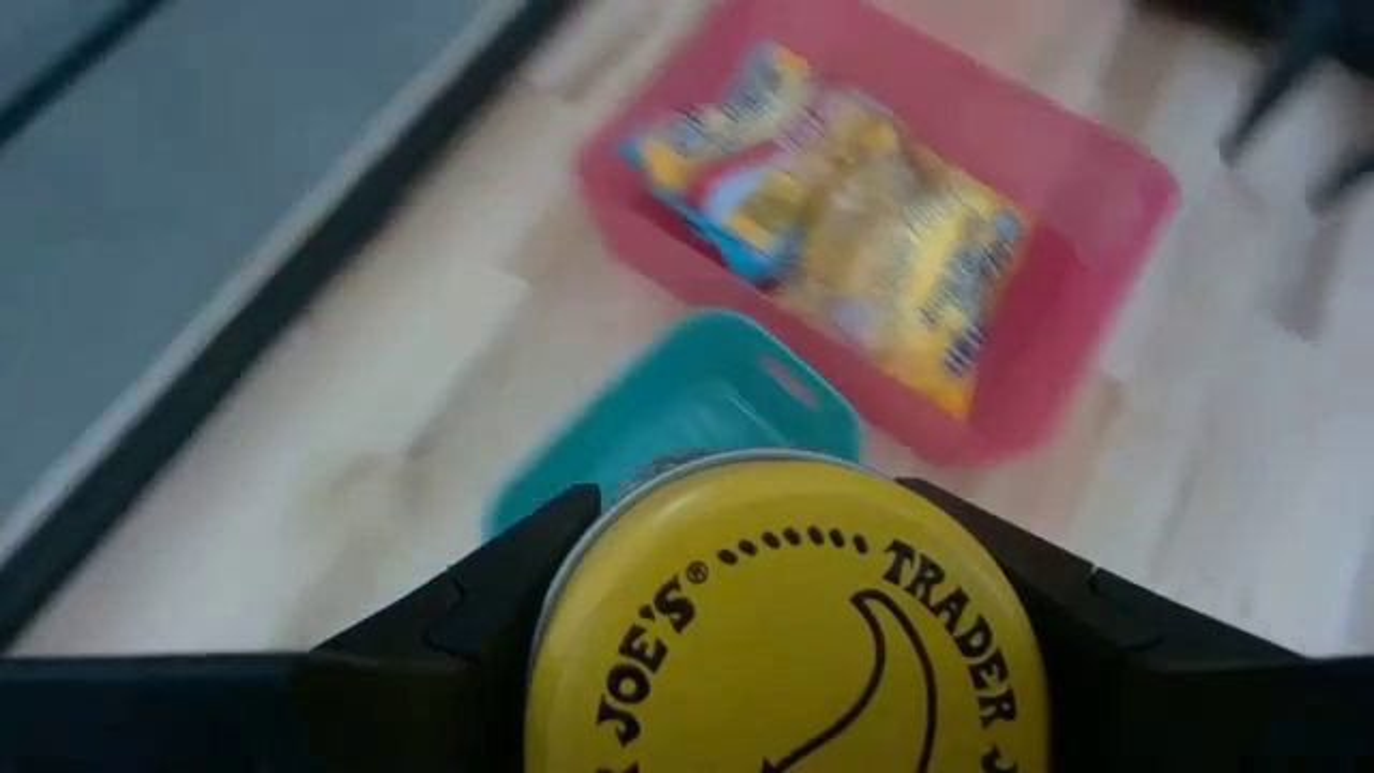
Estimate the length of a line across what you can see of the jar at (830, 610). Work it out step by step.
True size ≈ 4.6 cm
Opposite edges: (542, 610), (1025, 610)
Size in the image = 1025 - 542 = 483 px
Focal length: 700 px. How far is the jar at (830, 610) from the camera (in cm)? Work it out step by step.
Depth = focal length * true size / size in the image = 700 * 4.6 / 483 = 6.7 cm
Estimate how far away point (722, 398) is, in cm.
36.4
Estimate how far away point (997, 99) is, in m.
0.371
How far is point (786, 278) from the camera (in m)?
0.350
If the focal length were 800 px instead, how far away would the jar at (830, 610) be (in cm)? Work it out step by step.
Depth = focal length * true size / size in the image = 800 * 4.6 / 483 = 7.6 cm
